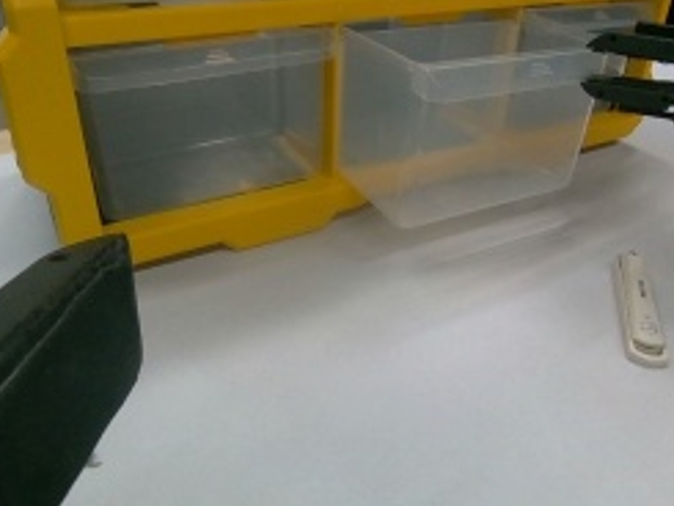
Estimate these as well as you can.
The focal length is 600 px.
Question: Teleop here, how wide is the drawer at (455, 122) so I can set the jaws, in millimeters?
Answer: 122 millimeters

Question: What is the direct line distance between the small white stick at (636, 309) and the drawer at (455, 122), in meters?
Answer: 0.115 meters

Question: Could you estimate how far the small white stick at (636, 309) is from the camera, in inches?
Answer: 10.4 inches

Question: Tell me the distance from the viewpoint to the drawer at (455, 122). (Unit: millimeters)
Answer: 263 millimeters

